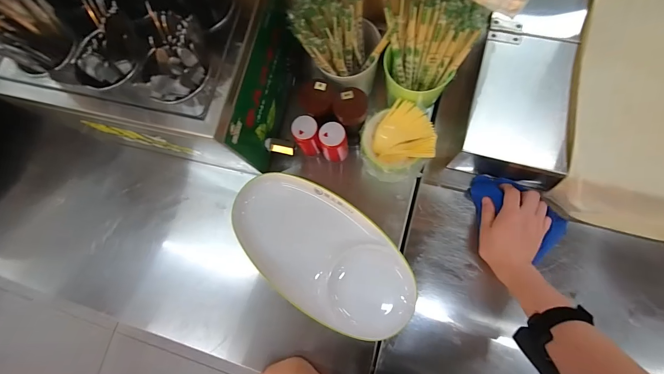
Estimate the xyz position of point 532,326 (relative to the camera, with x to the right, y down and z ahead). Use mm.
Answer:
(265, 184, 394)

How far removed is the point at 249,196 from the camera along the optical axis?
562 mm

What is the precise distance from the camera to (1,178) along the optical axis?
740 millimetres

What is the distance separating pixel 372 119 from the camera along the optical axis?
52.6 centimetres

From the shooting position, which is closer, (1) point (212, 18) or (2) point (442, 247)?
(1) point (212, 18)

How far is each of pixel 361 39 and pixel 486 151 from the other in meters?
0.328

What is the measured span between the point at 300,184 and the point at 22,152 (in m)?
0.739

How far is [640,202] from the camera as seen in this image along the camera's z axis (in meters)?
0.452

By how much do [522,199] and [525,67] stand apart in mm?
228

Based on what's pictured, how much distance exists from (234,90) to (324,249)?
30.3cm

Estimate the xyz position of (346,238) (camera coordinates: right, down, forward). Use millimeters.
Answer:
(26, 93, 534)

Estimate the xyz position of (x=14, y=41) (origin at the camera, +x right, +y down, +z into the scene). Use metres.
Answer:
(-0.399, -0.182, 0.375)

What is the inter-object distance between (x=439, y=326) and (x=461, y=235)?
0.542 feet

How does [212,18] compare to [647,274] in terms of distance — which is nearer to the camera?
[212,18]

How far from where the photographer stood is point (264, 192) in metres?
0.557

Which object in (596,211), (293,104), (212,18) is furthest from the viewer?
(293,104)

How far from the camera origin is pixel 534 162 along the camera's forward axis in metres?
0.533

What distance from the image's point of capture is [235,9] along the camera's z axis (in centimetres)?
43.0

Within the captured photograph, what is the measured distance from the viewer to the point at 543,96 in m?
0.505

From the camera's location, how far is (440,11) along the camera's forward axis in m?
0.409

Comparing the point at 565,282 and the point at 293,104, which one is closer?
the point at 565,282

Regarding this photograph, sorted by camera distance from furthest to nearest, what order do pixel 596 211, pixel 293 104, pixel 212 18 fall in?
pixel 293 104
pixel 596 211
pixel 212 18

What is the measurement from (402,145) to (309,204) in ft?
0.648
